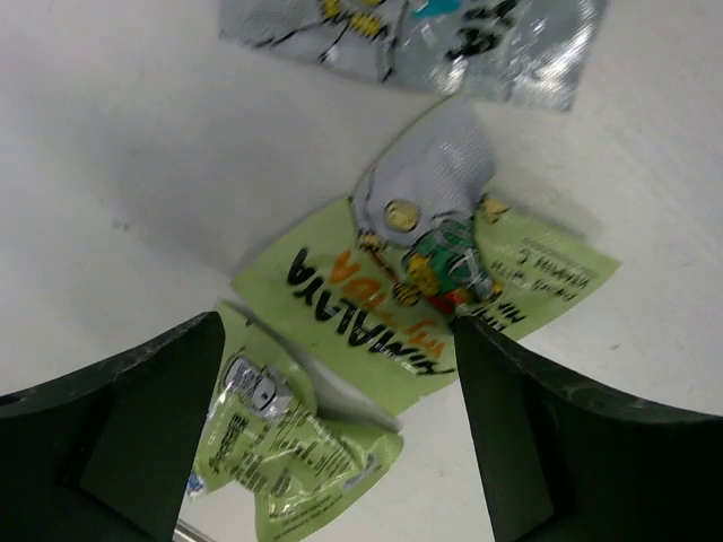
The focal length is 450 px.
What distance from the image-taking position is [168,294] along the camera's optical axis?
0.577 feet

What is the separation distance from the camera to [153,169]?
15.4 centimetres

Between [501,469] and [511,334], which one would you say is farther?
[511,334]

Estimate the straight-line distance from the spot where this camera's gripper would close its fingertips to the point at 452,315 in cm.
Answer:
3.8

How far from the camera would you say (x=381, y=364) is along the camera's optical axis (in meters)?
0.169

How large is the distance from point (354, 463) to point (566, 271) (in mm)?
108

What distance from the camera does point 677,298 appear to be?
0.148 metres

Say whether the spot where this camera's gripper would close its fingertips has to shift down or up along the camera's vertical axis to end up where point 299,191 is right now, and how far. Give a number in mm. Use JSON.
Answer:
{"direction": "up", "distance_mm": 45}

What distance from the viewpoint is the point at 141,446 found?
0.096 m

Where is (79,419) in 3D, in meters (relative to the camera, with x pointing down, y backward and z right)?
(0.024, -0.074, -0.046)

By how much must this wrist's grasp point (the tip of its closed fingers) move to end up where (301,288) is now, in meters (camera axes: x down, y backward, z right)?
(-0.012, -0.006, -0.013)

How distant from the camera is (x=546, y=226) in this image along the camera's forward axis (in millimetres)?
127

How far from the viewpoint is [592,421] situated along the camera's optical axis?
0.214ft

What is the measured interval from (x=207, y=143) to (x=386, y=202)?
64 millimetres

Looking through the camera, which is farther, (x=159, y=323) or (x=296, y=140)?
(x=159, y=323)

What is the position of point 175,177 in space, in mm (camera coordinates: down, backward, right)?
(-34, -154, -62)

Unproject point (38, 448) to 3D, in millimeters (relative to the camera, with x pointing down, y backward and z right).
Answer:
(26, -65, -46)

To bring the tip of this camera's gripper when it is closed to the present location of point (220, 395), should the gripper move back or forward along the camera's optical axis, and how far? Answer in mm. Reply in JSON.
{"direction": "forward", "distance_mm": 20}

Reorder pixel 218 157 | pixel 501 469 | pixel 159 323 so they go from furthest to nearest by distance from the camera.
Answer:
pixel 159 323, pixel 218 157, pixel 501 469

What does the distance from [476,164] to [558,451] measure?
8.7 cm

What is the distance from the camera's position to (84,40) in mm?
139

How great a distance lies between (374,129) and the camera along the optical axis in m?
0.138

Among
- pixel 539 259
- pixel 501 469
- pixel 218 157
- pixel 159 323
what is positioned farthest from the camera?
pixel 159 323

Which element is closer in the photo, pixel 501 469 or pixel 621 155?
pixel 501 469

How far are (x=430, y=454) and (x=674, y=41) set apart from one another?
16.8cm

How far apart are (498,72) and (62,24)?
13.5 centimetres
